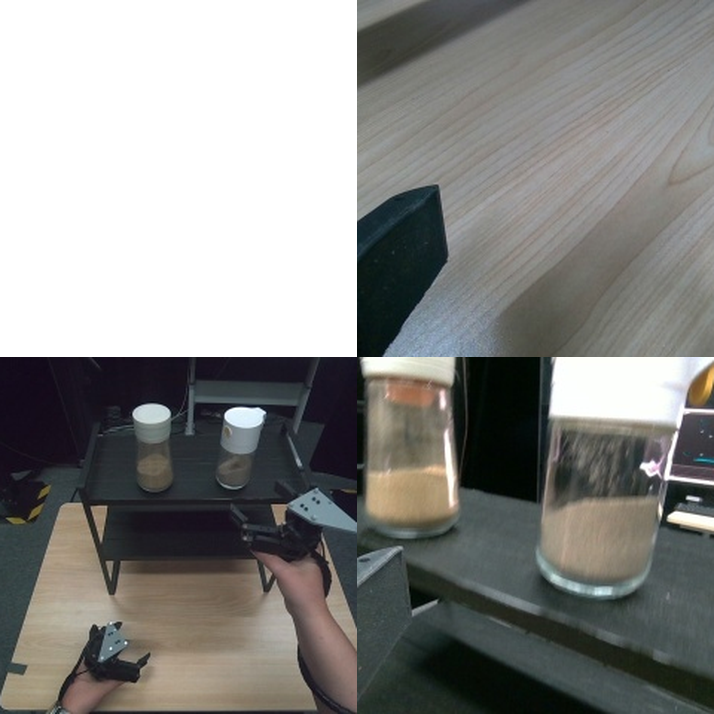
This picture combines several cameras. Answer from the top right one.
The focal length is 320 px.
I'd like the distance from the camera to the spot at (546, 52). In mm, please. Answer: 372 mm.
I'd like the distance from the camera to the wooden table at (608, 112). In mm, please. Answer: 294 mm.
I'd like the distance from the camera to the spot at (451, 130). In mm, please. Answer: 313 mm.
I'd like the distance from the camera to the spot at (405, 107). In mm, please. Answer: 346 mm.
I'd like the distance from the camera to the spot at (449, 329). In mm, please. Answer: 199 mm.
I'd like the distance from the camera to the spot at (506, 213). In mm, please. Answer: 244 mm.
